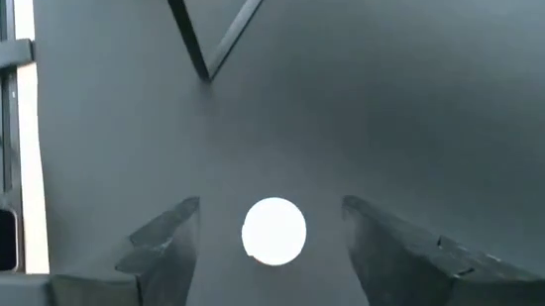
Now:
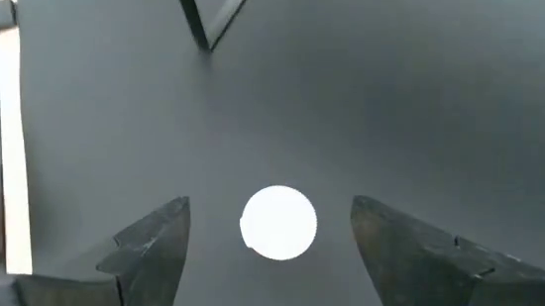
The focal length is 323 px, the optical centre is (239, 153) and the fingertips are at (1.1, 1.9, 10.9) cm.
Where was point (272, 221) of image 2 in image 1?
[269, 227]
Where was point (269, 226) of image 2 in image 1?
[266, 235]
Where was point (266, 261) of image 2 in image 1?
[264, 267]
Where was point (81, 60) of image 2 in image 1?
[94, 91]
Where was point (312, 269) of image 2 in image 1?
[305, 273]
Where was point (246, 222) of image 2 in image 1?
[247, 232]
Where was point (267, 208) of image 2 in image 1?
[264, 220]
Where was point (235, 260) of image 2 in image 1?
[237, 267]
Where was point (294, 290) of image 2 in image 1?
[290, 293]
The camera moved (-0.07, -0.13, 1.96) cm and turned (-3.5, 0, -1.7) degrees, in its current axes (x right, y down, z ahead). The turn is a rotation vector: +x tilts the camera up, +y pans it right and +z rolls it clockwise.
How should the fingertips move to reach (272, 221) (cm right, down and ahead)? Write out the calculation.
Match in image 1: (269, 227)
Lens distortion: small
With the camera's turn undone = (269, 227) rotated by (3.5, 0, 1.7) degrees = (267, 207)
Parallax in y = 207 − 221 = -14 px
Pixels from centre = 207 − 153 = 54 px
Depth = (focal length × move down − pixels from centre × move ahead) ÷ parallax = (323 × (-0.13) − 54 × 1.96) ÷ (-14) = (-41.99 − 105.84) ÷ (-14) = -147.83 ÷ (-14) = 10.6 cm
Right of the camera = (x − centre x) × depth ÷ focal length = (272 − 239) × 10.6 ÷ 323 = 1.1 cm
Down from the camera = (y − centre y) × depth ÷ focal length = (221 − 153) × 10.6 ÷ 323 = 2.2 cm
From the fingertips = (right, down, depth) − fingertips = (1.1, 2.2, 10.6) − (1.1, 1.9, 10.9) = (0.0, 0.3, -0.3) cm
Between the fingers? yes
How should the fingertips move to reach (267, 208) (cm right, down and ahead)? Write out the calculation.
Match in image 1: (264, 220)
Lens distortion: small
With the camera's turn undone = (264, 220) rotated by (3.5, 0, 1.7) degrees = (262, 200)
Parallax in y = 200 − 208 = -8 px, too small to triangulate
Depth by eye ≈ 11.6 cm
Right of the camera = (x − centre x) × depth ÷ focal length = (267 − 239) × 11.6 ÷ 323 = 1.0 cm
Down from the camera = (y − centre y) × depth ÷ focal length = (208 − 153) × 11.6 ÷ 323 = 2.0 cm
From the fingertips = (right, down, depth) − fingertips = (1.0, 2.0, 11.6) − (1.1, 1.9, 10.9) = (-0.1, 0.1, 0.7) cm
Between the fingers? maybe
